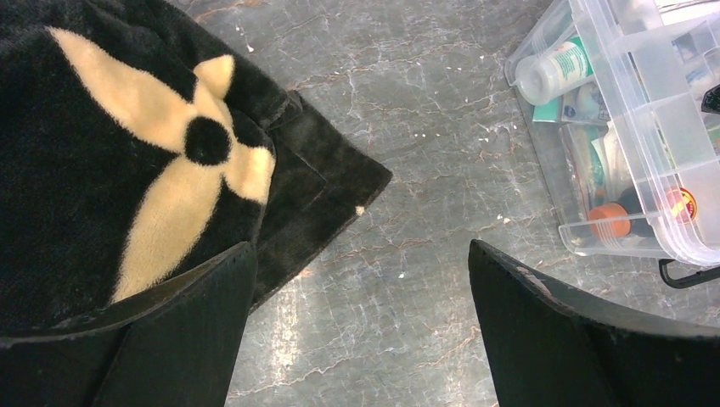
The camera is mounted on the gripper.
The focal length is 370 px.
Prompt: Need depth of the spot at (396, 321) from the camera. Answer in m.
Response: 0.324 meters

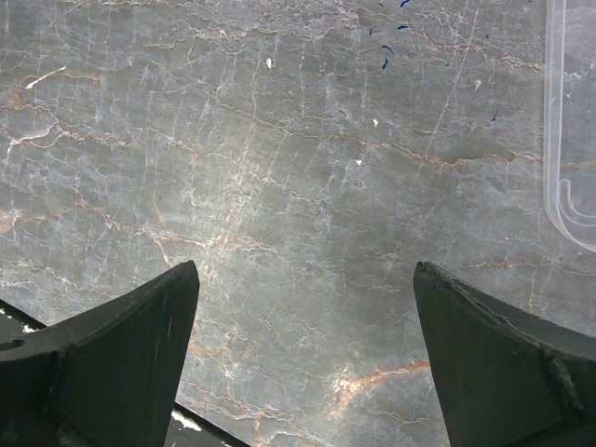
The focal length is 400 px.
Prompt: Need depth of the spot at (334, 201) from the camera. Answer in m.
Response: 0.236 meters

